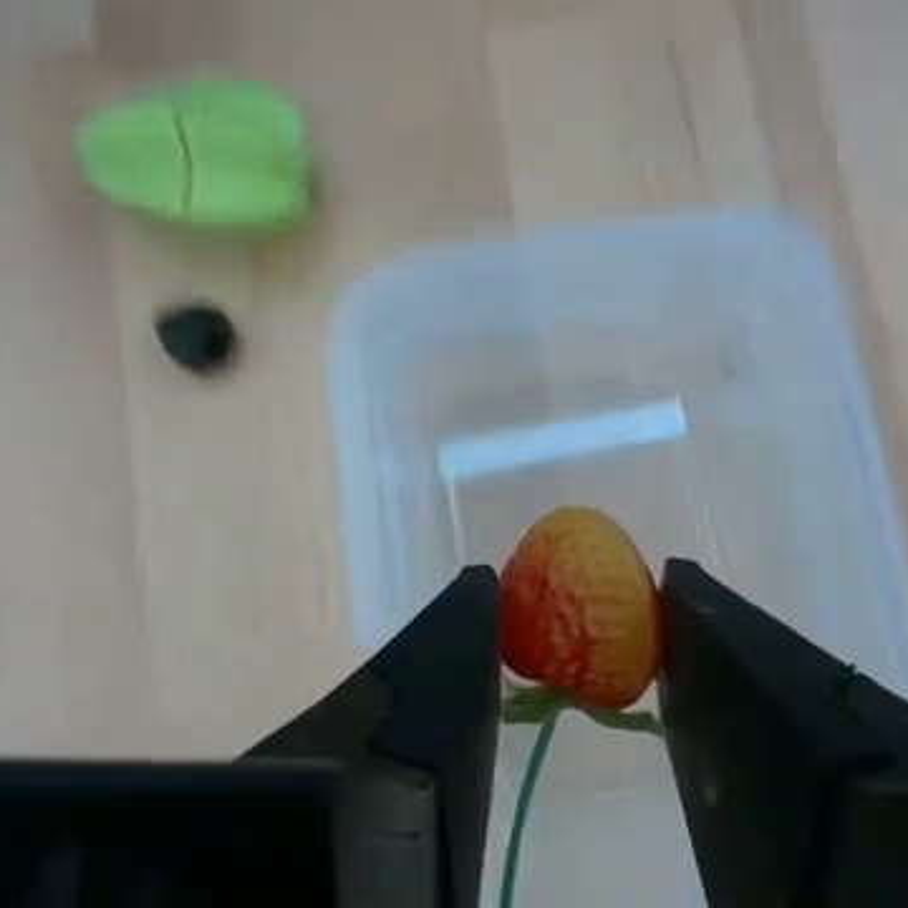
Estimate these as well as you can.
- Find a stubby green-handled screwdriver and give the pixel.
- Stubby green-handled screwdriver not visible
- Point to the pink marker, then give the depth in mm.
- Not found
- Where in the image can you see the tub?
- (815, 379)
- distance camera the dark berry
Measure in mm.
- Roughly 257 millimetres
